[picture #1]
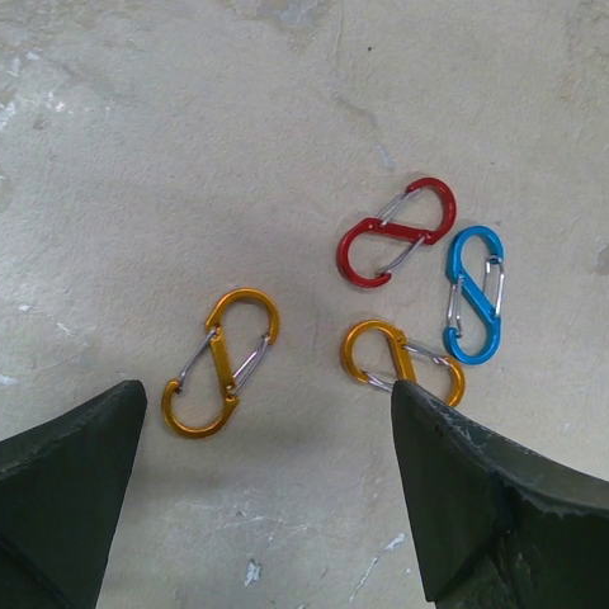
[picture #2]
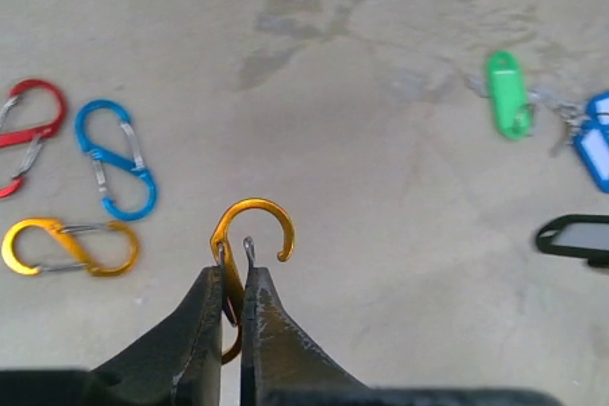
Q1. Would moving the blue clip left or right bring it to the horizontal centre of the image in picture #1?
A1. left

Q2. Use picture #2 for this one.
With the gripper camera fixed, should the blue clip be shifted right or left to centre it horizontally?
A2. right

